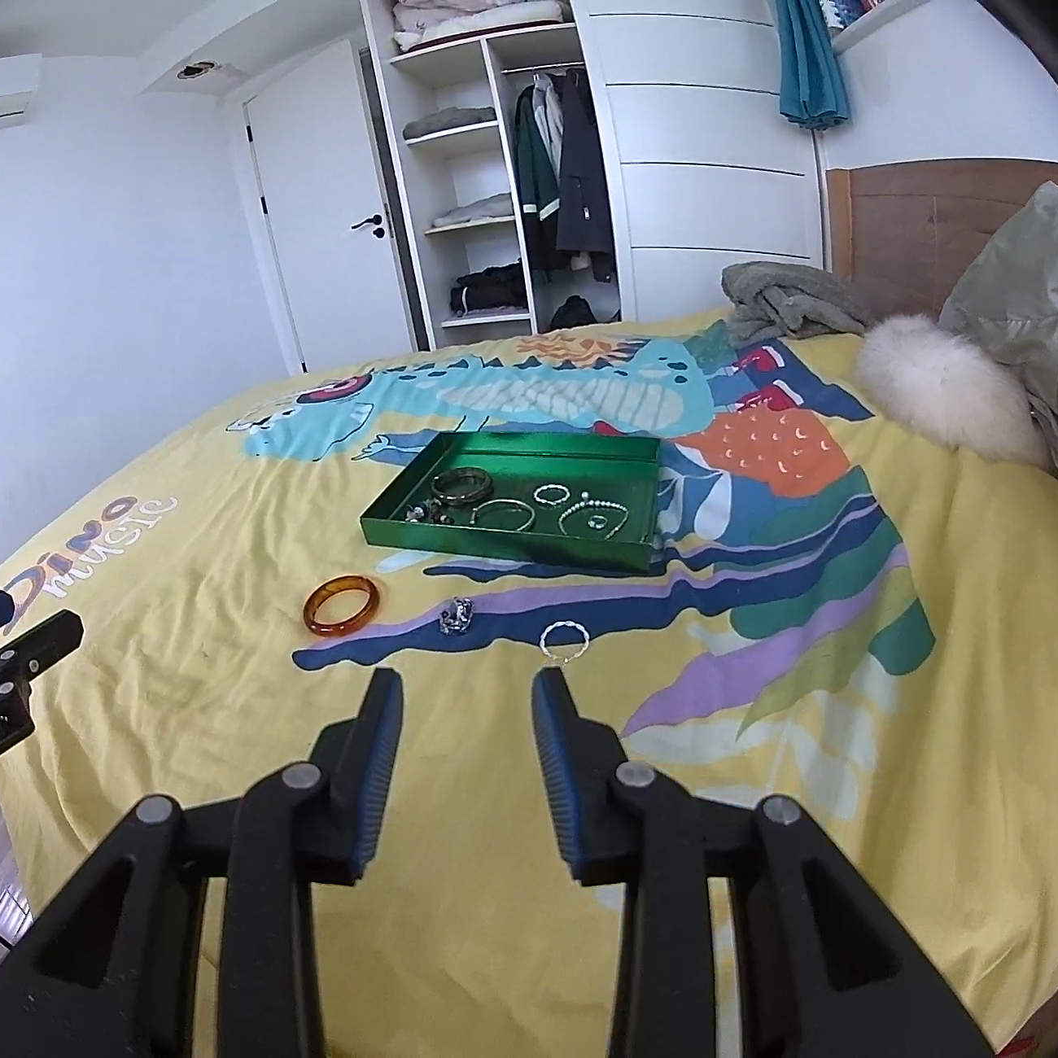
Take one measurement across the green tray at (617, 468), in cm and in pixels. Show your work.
Actual span ≈ 30.5 cm
Opposite edges: (389, 485), (655, 506)
Span in the image = sqrt((655 - 389)^2 + (506 - 485)^2) = 267 px
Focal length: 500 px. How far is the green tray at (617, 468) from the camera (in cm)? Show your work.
Distance from the camera = focal length * actual span / span in the image = 500 * 30.5 / 267 = 57.1 cm
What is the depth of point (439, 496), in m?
0.576
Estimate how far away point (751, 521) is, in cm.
43.0
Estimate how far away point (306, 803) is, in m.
0.071
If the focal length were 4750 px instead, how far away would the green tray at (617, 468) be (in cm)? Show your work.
Distance from the camera = focal length * actual span / span in the image = 4750 * 30.5 / 267 = 542.6 cm
